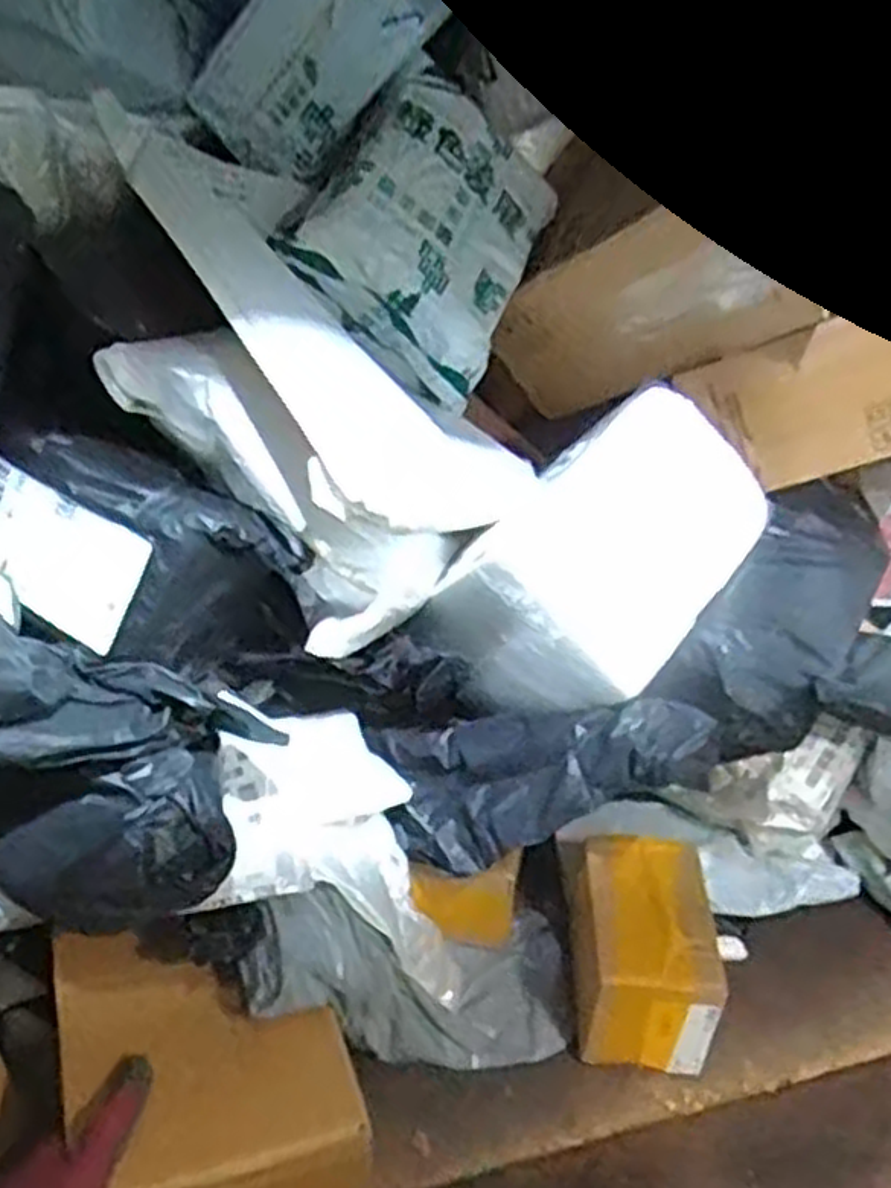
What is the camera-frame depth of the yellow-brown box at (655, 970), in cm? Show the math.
Opposite edges: (637, 837), (657, 1072)
Actual span across the line of sight ≈ 16.3 cm
Span in the image = √((657 - 637)² + (1072 - 837)²) = 236 px
Focal length ≈ 1010 px
Depth = focal length × actual span / span in the image = 1010 × 16.3 / 236 = 69.8 cm
